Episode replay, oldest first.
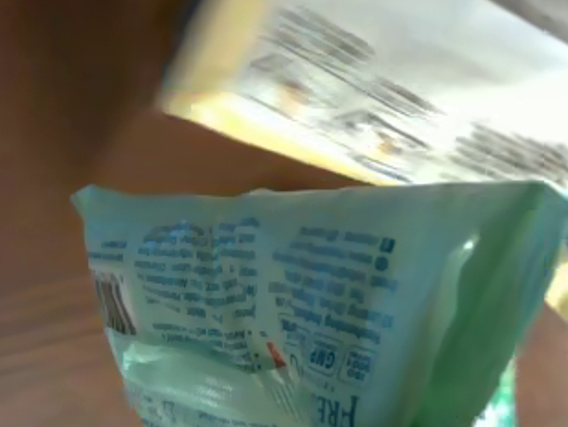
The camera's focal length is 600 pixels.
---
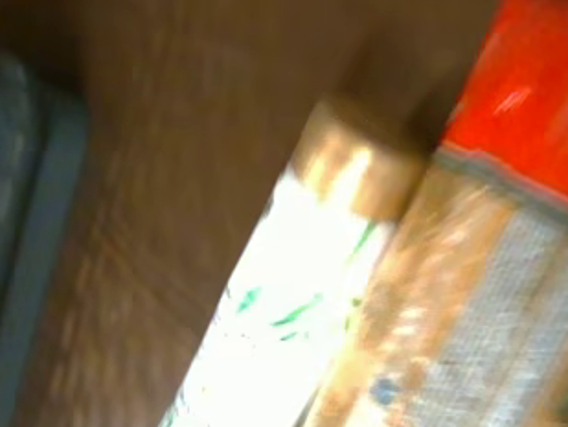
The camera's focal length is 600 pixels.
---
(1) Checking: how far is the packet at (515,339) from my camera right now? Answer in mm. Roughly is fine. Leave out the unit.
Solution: 163
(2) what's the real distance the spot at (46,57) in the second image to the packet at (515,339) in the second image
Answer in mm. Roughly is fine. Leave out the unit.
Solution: 465
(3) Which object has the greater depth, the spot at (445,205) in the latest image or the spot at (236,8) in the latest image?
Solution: spot at (236,8) in the latest image
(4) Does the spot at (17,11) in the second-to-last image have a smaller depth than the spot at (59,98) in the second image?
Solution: yes
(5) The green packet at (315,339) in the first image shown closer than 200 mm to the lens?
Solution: yes
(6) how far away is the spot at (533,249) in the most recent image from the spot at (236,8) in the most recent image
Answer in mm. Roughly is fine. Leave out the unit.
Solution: 240
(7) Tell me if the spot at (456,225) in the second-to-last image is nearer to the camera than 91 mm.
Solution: yes
